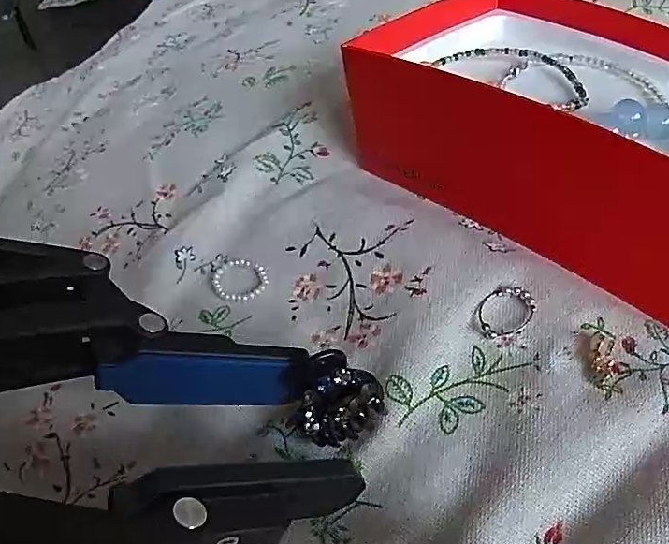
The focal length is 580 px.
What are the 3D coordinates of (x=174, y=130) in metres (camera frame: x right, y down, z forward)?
(-0.087, -0.078, 0.298)

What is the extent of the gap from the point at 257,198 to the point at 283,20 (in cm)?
20.8

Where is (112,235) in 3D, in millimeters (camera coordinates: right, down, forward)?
(-99, -21, 244)

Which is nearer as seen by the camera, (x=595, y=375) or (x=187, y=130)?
(x=595, y=375)

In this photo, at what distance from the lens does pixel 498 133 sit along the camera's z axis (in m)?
0.169

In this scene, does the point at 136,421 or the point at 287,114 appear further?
the point at 287,114

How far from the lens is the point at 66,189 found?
28.9 cm

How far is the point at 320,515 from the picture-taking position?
0.131 meters

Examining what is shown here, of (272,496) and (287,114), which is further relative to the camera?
(287,114)

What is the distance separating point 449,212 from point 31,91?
0.484 meters

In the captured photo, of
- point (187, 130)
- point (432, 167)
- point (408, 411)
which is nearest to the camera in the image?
point (408, 411)

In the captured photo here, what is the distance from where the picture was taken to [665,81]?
18.7 cm

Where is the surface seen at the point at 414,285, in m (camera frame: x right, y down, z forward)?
(0.025, 0.004, 0.181)

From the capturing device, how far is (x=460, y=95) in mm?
172

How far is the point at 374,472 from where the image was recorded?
5.74 inches

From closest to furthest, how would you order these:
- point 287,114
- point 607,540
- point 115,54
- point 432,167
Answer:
1. point 607,540
2. point 432,167
3. point 287,114
4. point 115,54

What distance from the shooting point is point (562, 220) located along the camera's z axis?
16.8 centimetres

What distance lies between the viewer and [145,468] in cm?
16.2

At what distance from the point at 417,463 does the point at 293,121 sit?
173 millimetres

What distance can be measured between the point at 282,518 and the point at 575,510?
0.236ft

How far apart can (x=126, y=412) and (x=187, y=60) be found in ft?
0.930

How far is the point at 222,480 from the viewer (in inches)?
4.46

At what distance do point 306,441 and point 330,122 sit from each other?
0.505 feet
